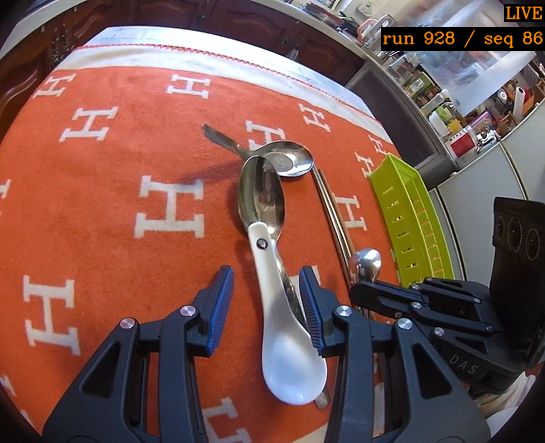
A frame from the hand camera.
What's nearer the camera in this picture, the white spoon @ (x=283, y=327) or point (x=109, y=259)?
point (x=109, y=259)

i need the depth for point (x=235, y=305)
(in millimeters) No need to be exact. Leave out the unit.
122

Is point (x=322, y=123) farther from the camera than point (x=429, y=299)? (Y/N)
Y

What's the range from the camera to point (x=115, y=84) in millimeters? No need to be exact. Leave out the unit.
144

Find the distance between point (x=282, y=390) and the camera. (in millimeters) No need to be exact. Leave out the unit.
95

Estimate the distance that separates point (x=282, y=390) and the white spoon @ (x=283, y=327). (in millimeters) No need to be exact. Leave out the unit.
44

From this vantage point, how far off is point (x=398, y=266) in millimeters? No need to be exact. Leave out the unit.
220

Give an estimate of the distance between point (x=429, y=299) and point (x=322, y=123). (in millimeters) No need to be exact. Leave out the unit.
258

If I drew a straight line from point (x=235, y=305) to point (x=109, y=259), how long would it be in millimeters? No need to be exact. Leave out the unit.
84

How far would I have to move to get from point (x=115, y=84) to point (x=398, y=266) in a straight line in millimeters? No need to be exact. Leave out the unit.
389

